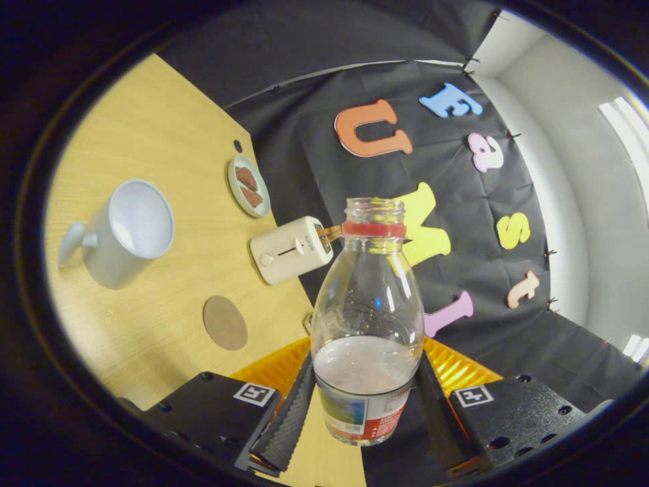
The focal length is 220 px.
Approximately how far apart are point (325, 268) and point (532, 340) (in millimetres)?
1250

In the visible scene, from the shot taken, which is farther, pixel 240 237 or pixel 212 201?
pixel 240 237

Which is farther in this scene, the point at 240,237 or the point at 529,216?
the point at 529,216

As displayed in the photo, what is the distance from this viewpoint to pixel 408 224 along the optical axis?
842mm

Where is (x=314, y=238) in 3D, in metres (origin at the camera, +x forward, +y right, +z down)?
(0.484, -0.023, -0.013)

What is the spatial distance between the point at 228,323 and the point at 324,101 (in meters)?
1.003

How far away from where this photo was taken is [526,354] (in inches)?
25.54

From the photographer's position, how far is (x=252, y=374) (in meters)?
0.086

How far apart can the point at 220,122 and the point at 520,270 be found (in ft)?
5.317

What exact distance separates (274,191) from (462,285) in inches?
37.11

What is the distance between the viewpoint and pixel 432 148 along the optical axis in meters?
0.836

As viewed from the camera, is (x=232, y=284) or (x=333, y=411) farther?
(x=232, y=284)

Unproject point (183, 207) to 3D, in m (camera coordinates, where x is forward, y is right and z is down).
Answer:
(0.316, -0.243, -0.071)

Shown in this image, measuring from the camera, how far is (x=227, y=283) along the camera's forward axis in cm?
36.3

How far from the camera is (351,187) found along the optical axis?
825 mm

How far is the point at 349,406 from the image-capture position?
0.286 feet

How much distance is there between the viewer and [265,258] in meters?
0.477

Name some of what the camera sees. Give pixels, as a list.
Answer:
- table (157,122)
